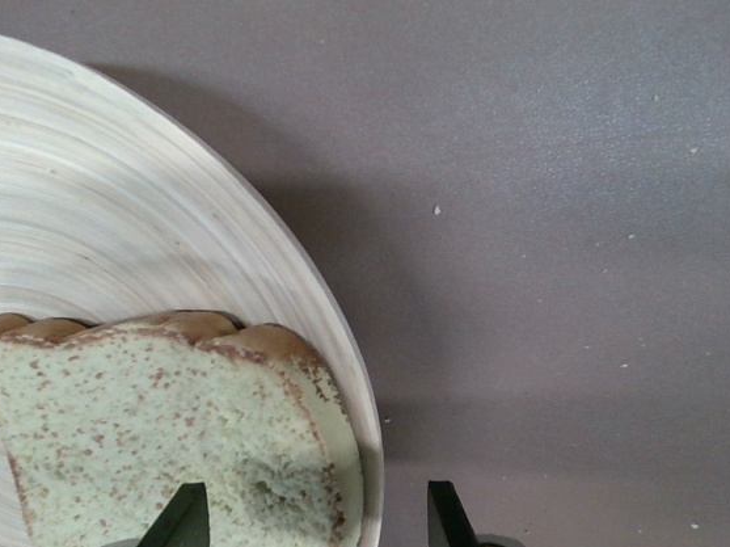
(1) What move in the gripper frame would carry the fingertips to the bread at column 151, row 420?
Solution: Left by 5.7cm, then up by 2.3cm, then forward by 1.2cm
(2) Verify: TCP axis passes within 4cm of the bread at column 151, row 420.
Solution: No
